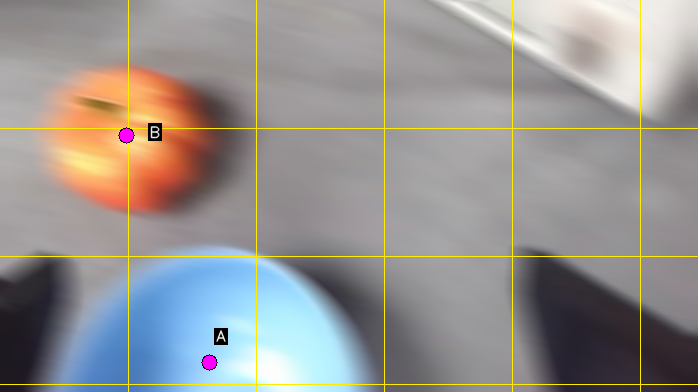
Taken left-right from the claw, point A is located 0.043 meters to the left.
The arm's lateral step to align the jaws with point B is 0.089 meters to the left.
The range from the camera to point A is 0.350 meters.
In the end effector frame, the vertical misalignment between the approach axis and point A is 0.174 meters down.
